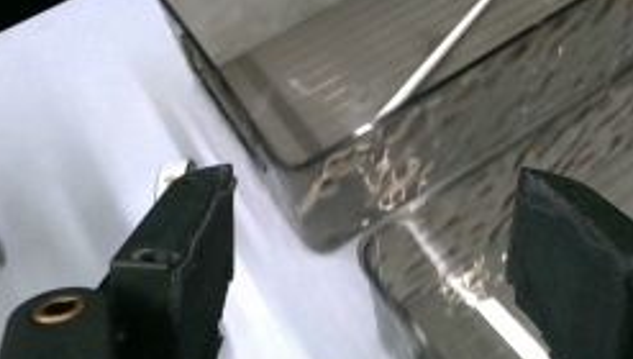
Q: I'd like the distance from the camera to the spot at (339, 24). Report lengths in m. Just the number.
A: 0.352
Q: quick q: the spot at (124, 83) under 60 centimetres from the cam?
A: yes
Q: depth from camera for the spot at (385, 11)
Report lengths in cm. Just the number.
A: 35.1
